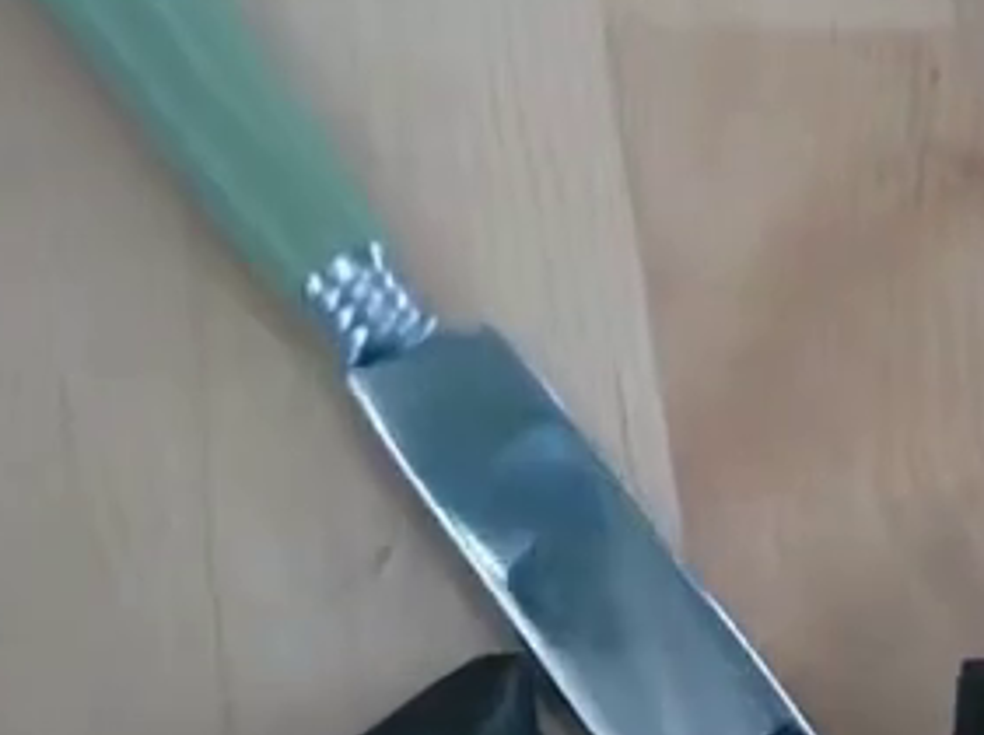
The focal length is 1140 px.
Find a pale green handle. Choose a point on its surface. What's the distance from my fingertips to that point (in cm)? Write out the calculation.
Where the fingertips would meet: at (751, 712), depth ~ 10.9 cm
Pale green handle: at (176, 85), depth ~ 10.5 cm
Forward = object depth - fingertip depth = 10.5 - 10.9 = -0.4 cm
Right of the fingertips ~ -5.4 cm
Down from the fingertips ~ -5.9 cm
Total distance = sqrt(forward**2 + right**2 + down**2) = sqrt((-0.4)**2 + (-5.4)**2 + (-5.9)**2) = 8.0 cm
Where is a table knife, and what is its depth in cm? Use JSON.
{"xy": [579, 645], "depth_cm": 10.2}
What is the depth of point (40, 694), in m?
0.096
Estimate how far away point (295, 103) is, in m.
0.108
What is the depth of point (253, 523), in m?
0.105
